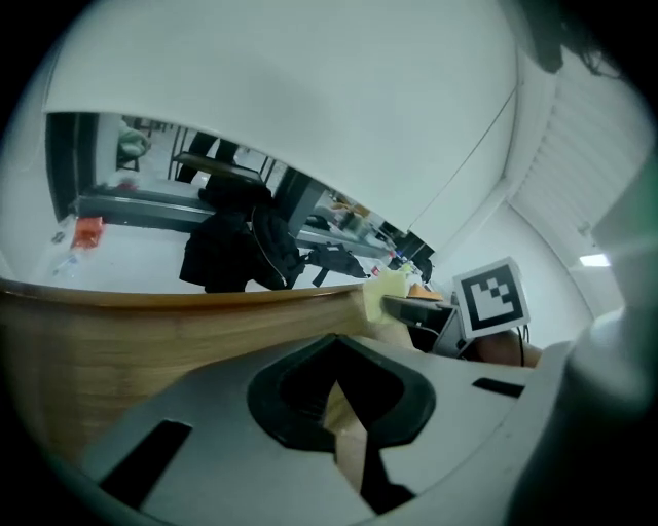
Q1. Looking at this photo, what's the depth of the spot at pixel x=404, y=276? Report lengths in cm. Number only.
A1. 24.2

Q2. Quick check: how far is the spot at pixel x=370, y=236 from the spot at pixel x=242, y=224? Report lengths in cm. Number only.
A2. 137.8

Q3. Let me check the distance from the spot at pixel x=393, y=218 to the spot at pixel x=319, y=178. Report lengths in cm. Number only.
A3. 55.5

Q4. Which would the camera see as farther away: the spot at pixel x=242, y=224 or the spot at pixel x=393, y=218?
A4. spot at pixel x=393, y=218

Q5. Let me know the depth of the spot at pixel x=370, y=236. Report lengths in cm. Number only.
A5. 162.2

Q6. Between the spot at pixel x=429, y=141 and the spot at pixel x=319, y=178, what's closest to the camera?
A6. spot at pixel x=319, y=178

